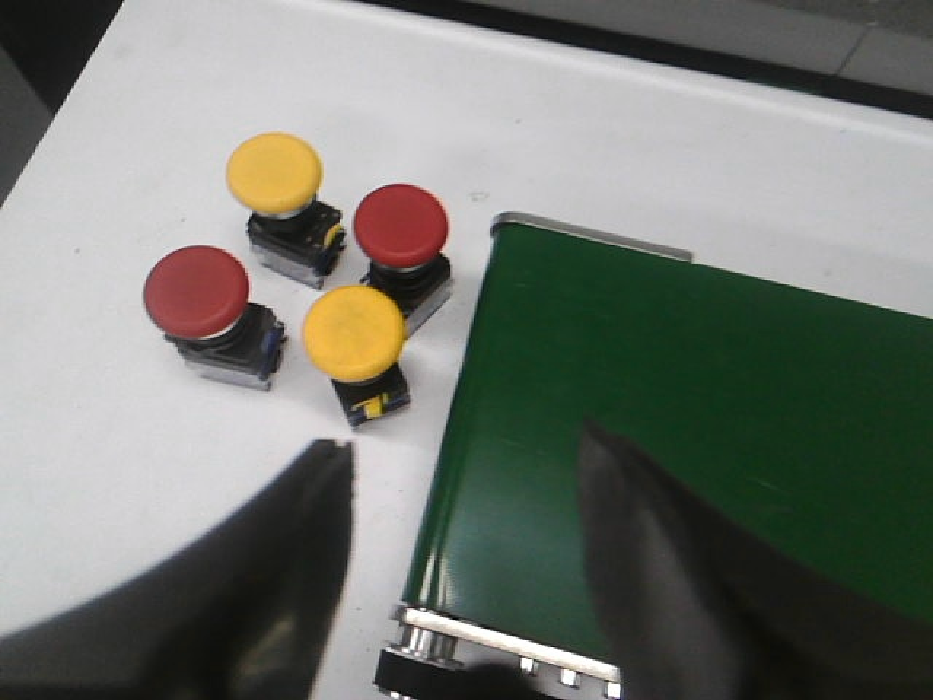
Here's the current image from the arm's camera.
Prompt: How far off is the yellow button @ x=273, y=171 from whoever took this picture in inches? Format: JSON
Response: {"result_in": 11.5}

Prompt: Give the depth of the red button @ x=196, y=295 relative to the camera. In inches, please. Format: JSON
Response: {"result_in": 10.5}

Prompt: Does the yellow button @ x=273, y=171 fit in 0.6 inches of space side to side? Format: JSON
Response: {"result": false}

